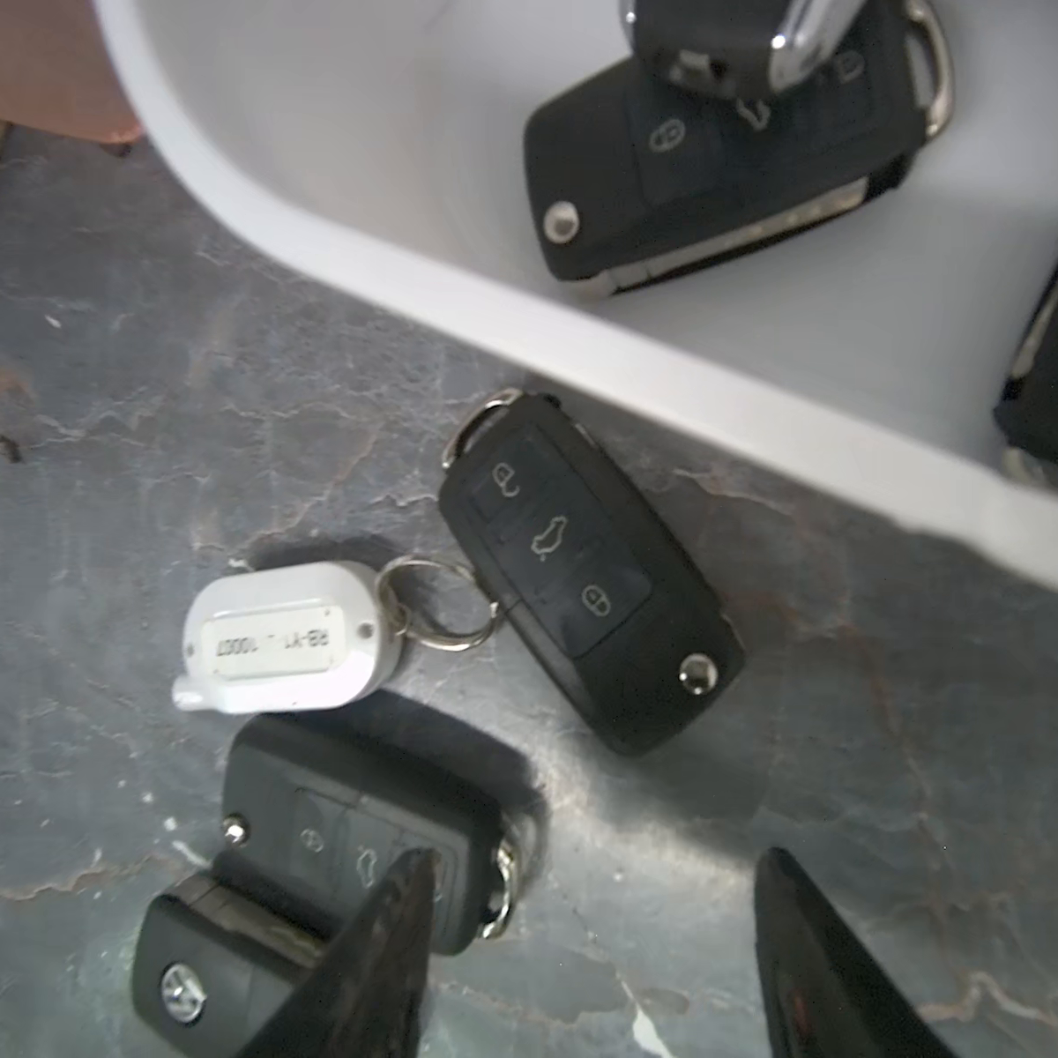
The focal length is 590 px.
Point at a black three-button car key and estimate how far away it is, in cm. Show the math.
Position in the image: (674, 178)
Edges: (530, 200), (951, 87)
Size in the image = √((951 - 530)² + (200 - 87)²) = 436 px
True size ≈ 6.9 cm
Distance = focal length × true size / size in the image = 590 × 6.9 / 436 = 9.3 cm
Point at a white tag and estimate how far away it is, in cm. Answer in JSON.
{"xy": [286, 641], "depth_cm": 13.0}
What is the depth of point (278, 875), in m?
0.129
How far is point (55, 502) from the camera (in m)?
0.165
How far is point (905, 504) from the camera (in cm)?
4.7
